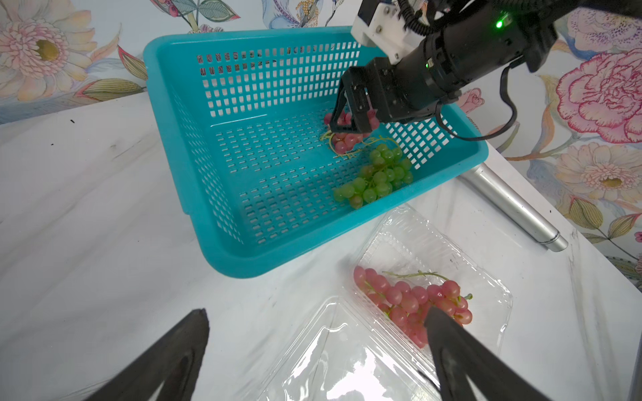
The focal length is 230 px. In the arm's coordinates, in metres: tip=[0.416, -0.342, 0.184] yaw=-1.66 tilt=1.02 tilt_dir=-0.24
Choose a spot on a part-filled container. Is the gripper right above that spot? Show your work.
Part-filled container: pixel (486, 270)
Going straight down, the gripper lands at: (280, 330)
Error right in the picture ≈ 0.296 m
Error up in the picture ≈ 0.073 m
Picture right, in the arm's axes = (cos(yaw), sin(yaw)) = (cos(-1.66), sin(-1.66)) = (-0.089, -0.996)
Picture up, in the arm's axes = (-sin(yaw), cos(yaw)) = (0.996, -0.089)
Move = error right × picture right + error up × picture up = 0.296 × (-0.089, -0.996) + 0.073 × (0.996, -0.089) = (0.046, -0.301) m
New position = tip + move = (0.416, -0.342) + (0.046, -0.301) = (0.462, -0.643) m
Distance to move = √(0.046² + (-0.301)²) = 0.304 m
Lined up (within 0.02 m)? 0.304 ≥ 0.02, so no
